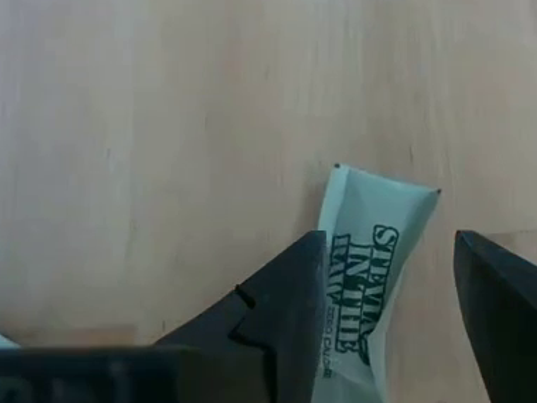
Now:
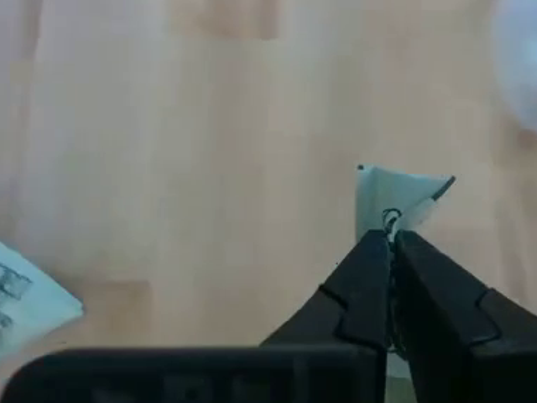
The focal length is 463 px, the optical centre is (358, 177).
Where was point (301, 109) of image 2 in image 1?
[325, 74]
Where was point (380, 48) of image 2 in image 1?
out of view
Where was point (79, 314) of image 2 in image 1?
hidden
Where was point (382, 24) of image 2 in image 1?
out of view
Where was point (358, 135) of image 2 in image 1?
[406, 102]
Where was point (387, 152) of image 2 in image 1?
[449, 123]
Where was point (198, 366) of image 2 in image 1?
on the gripper
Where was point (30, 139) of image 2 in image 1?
out of view
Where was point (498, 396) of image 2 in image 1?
on the gripper
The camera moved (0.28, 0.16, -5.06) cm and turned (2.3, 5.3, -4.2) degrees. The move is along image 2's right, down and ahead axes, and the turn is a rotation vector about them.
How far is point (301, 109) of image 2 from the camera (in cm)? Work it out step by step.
Same point in image 1: (325, 74)
Lens distortion: small
Without the rotation = (325, 74) rotated by (-2.3, -5.3, 4.2) degrees = (289, 89)
Parallax in y = 89 − 109 = -20 px
Pixels from centre = 89 − 177 = -88 px
Depth = (focal length × move down − pixels from centre × move ahead) / parallax = (463 × 0.16 − (-88) × (-5.06)) / (-20) = (74.08 − 445.28) / (-20) = -371.2 / (-20) = 18.6 cm
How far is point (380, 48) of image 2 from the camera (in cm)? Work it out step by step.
Same point in image 1: out of view, so can't triangulate
Depth ≈ 19.4 cm
